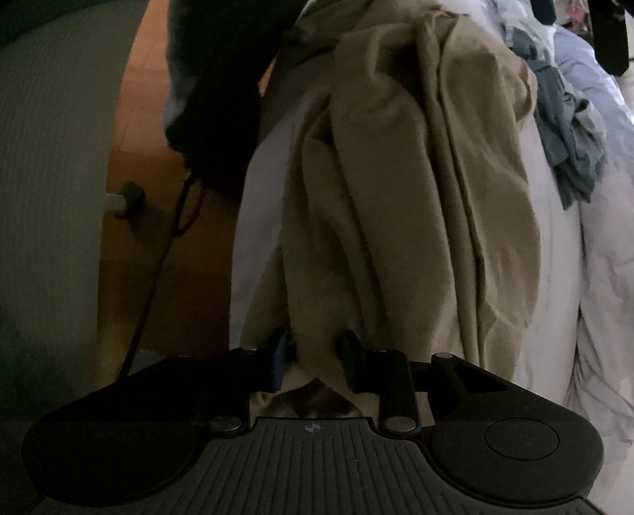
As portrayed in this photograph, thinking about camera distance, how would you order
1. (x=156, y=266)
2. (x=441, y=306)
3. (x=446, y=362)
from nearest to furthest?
(x=446, y=362), (x=441, y=306), (x=156, y=266)

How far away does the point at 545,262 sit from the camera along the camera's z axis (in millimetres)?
315

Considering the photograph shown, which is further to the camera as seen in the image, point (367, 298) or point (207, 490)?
point (367, 298)

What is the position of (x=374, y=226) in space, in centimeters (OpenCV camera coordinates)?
(2.9, -1.7, 12.9)

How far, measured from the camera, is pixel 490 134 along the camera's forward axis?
6.00 inches

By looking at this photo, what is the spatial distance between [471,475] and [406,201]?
11.2cm

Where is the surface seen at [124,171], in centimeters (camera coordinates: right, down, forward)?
(-53.8, -27.1, 71.6)

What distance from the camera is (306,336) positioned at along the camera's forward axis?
0.421 ft

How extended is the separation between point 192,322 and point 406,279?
0.764m

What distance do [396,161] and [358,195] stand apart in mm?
25

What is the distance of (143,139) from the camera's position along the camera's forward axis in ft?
2.438

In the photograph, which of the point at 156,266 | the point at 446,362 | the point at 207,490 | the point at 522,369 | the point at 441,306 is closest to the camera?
the point at 207,490

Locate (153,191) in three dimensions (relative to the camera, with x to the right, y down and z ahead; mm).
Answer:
(-449, -210, 756)

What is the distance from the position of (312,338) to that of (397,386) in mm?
61

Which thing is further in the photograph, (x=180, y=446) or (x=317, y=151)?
(x=317, y=151)

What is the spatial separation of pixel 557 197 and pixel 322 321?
51.0 centimetres

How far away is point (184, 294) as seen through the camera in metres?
0.768

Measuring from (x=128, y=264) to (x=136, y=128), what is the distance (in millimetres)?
415

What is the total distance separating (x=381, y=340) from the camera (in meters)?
0.131

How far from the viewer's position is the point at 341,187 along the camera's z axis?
13.8cm

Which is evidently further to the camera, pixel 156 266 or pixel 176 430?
pixel 156 266

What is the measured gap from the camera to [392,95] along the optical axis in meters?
0.136

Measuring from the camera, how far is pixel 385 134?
0.434 ft
